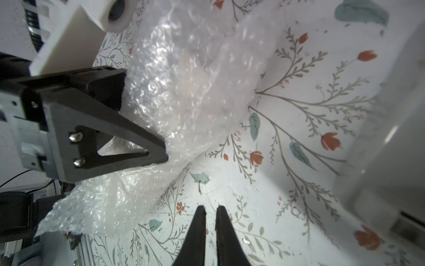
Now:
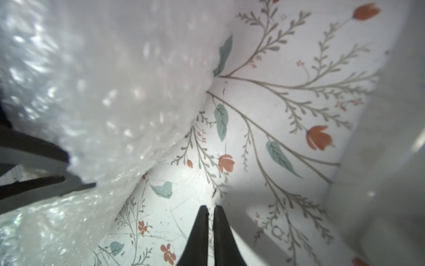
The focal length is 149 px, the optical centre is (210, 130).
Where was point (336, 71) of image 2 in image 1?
[345, 94]
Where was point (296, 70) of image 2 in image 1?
[315, 92]
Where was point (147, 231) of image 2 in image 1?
[184, 210]
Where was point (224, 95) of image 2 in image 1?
[258, 107]
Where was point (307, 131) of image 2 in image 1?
[321, 136]
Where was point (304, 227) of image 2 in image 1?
[317, 207]
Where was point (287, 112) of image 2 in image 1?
[307, 121]
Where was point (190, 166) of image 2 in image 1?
[226, 159]
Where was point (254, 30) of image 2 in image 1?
[284, 61]
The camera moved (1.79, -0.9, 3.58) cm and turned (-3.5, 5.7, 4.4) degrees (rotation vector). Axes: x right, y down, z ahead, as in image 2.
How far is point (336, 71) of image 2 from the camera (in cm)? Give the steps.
In image 1: (345, 94)
Lens distortion: small
With the camera's turn undone = (345, 94) rotated by (3.5, -5.7, -4.4) degrees = (319, 78)
Parallax in x = 319 − 336 = -17 px
Pixels from centre = 319 − 210 = 109 px
Depth = (focal length × move right − pixels from centre × move ahead) / parallax = (149 × 1.79 − 109 × 3.58) / (-17) = (266.71 − 390.22) / (-17) = -123.51 / (-17) = 7.3 cm
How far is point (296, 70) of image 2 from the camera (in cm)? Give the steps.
In image 1: (315, 92)
Lens distortion: small
With the camera's turn undone = (315, 92) rotated by (3.5, -5.7, -4.4) degrees = (293, 78)
Parallax in y = 78 − 70 = 8 px, too small to triangulate
Depth by eye ≈ 8.0 cm
